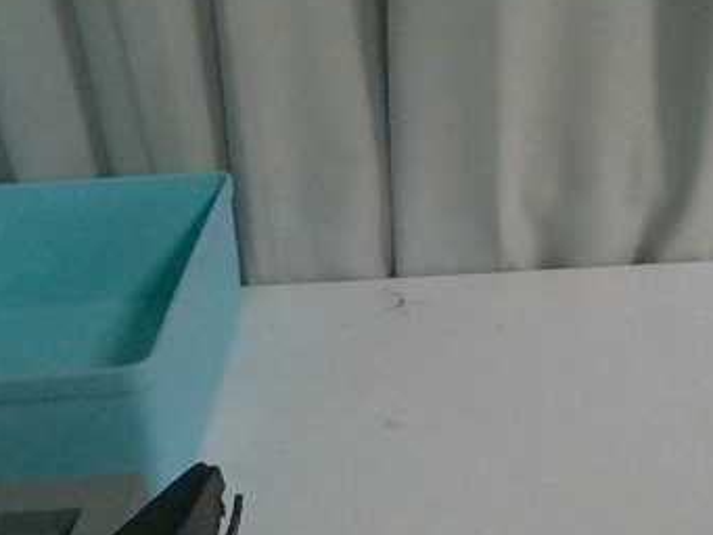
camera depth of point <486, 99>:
57.4 centimetres
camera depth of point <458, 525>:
43.5 centimetres
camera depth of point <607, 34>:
55.5 centimetres
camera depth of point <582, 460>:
46.6 centimetres
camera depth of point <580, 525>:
42.5 centimetres
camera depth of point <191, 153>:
60.1 centimetres
